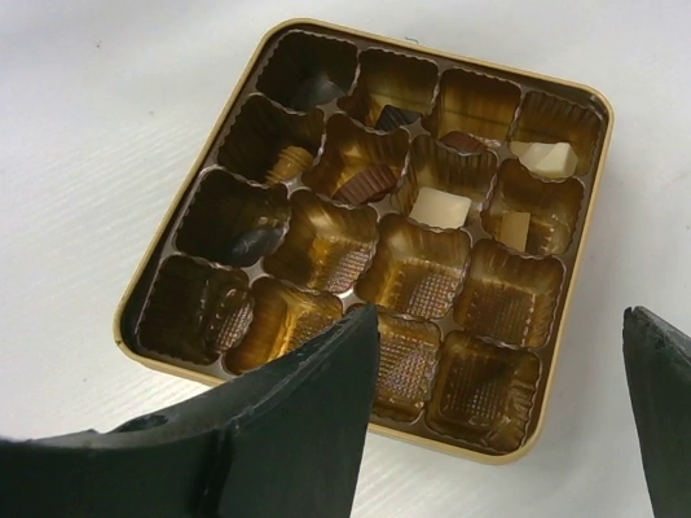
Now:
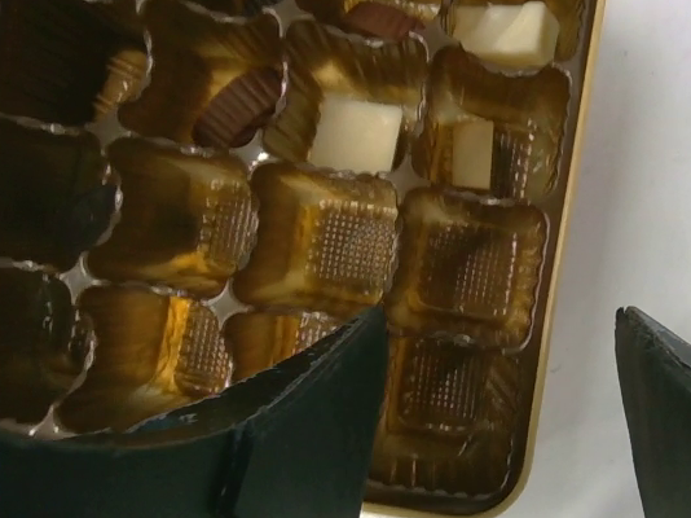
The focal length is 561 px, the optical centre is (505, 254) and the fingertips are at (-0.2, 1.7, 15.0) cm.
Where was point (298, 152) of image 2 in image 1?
[401, 217]
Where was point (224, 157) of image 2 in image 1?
[362, 209]
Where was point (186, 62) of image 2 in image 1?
[336, 156]
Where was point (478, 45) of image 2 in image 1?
[526, 163]
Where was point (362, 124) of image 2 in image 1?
[443, 207]
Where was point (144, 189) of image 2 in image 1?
[298, 228]
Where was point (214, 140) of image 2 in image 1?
[349, 203]
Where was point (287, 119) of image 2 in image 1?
[401, 194]
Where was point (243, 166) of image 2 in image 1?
[376, 213]
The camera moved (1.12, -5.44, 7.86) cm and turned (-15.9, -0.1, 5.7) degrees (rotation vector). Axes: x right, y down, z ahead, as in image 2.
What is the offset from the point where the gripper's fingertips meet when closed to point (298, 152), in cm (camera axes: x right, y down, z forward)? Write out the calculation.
Same point in image 1: (401, 217)
Lens distortion: small
With the camera's turn undone = (401, 217) rotated by (15.9, 0.1, -5.7) degrees = (385, 65)
Shift in x = 385 − 298 = 87 px
Pixels from centre = 385 − 505 = -120 px
Depth = (focal length × move right − pixels from centre × move ahead) / shift = (561 × 1.12 − (-120) × 7.86) / 87 = (628.32 − (-943.2)) / 87 = 1571.52 / 87 = 18.1 cm
Right of the camera = (x − centre x) × depth / focal length = (298 − 505) × 18.1 / 561 = -6.7 cm
Down from the camera = (y − centre y) × depth / focal length = (152 − 254) × 18.1 / 561 = -3.3 cm
From the fingertips = (right, down, depth) − fingertips = (-6.7, -3.3, 18.1) − (-0.2, 1.7, 15.0) = (-6.5, -5.0, 3.1) cm
Between the fingers? no
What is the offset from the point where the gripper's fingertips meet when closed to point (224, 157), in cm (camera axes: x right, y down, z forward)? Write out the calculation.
Same point in image 1: (362, 209)
Lens distortion: small
With the camera's turn undone = (362, 209) rotated by (15.9, 0.1, -5.7) degrees = (342, 61)
Shift in x = 342 − 224 = 118 px
Pixels from centre = 342 − 505 = -163 px
Depth = (focal length × move right − pixels from centre × move ahead) / shift = (561 × 1.12 − (-163) × 7.86) / 118 = (628.32 − (-1281.18)) / 118 = 1909.5 / 118 = 16.2 cm
Right of the camera = (x − centre x) × depth / focal length = (224 − 505) × 16.2 / 561 = -8.1 cm
Down from the camera = (y − centre y) × depth / focal length = (157 − 254) × 16.2 / 561 = -2.8 cm
From the fingertips = (right, down, depth) − fingertips = (-8.1, -2.8, 16.2) − (-0.2, 1.7, 15.0) = (-7.9, -4.5, 1.2) cm
Between the fingers? no
